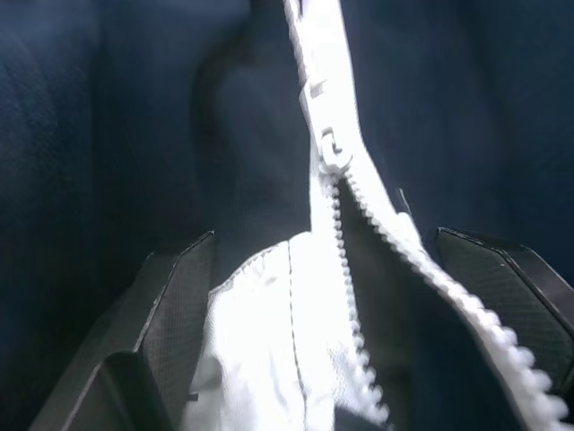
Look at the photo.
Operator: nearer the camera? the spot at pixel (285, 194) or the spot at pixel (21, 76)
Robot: the spot at pixel (21, 76)
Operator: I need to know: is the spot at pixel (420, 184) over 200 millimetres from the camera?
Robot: no
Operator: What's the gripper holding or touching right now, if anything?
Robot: Nothing clearly gripped; white fabric between the fingers
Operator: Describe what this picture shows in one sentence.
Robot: A close-up of a partly open white zipper with pale fabric attached on one side, against dark navy material, with dark gripper fingers at the lower left and right edges.
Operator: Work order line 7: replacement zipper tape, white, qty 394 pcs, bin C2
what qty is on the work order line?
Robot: 394 pcs
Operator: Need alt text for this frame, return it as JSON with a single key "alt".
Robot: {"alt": "Wrist camera view of a partly open white zipper between two dark gripper fingers, with dark blue material behind"}
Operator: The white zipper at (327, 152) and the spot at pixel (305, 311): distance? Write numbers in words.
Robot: forty-three millimetres
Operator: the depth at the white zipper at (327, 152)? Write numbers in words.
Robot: ninety-eight millimetres
